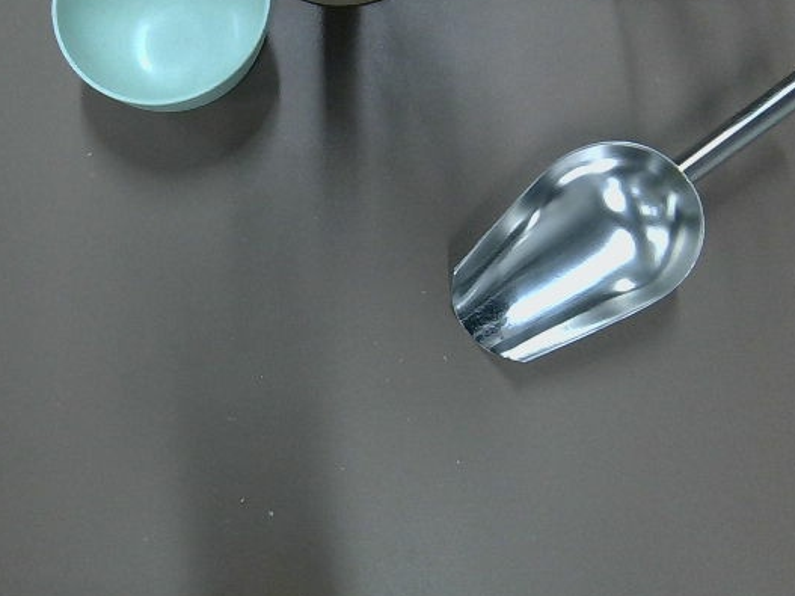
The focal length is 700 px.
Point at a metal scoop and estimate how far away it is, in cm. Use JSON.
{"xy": [602, 234], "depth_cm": 40.6}
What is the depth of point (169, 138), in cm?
46.6
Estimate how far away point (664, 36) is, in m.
0.45
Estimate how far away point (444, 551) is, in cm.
41.5
